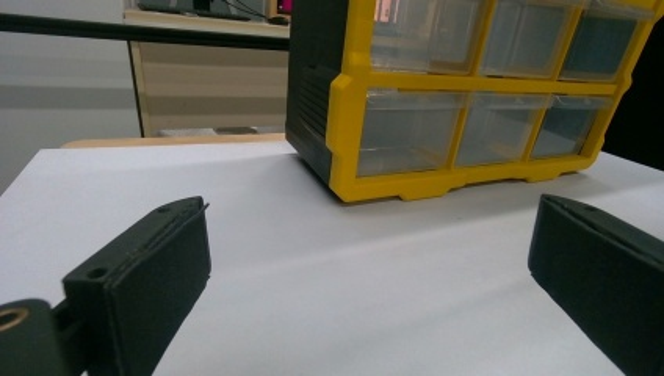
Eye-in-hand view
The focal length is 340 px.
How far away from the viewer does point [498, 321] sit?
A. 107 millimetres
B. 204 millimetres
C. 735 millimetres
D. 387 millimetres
B. 204 millimetres
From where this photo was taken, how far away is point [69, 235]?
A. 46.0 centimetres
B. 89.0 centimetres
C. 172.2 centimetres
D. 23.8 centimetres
D. 23.8 centimetres
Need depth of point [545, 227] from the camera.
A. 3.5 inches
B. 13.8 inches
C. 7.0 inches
A. 3.5 inches
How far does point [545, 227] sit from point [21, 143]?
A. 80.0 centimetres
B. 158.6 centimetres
B. 158.6 centimetres
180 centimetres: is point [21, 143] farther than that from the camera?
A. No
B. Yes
A. No
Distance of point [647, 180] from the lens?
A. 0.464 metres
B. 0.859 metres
A. 0.464 metres
